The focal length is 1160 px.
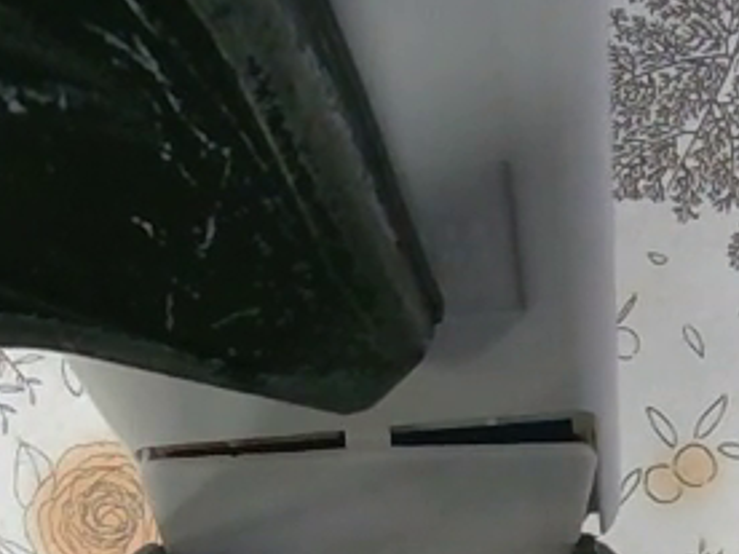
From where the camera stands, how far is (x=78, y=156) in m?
0.077

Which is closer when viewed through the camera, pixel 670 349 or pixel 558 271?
pixel 558 271

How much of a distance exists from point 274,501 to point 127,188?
57 mm

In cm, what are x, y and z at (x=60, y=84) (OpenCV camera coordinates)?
(-1.8, -1.1, 7.1)

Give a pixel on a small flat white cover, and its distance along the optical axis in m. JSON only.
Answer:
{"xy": [373, 515], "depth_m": 0.127}

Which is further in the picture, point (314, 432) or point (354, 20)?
point (314, 432)

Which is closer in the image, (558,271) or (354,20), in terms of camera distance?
(354,20)

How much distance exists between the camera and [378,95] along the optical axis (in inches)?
3.34

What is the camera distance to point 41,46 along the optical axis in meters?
0.070

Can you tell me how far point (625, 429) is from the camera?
9.97 inches

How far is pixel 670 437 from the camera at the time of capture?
0.827 ft

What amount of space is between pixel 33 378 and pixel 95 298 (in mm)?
194

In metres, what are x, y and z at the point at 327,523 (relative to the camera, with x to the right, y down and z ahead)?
(-0.005, 0.028, 0.128)

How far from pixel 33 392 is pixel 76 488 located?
0.081ft

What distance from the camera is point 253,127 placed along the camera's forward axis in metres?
0.075

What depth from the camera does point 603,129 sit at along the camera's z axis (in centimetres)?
9.5

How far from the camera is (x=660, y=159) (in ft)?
0.819

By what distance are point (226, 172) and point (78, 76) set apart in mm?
12
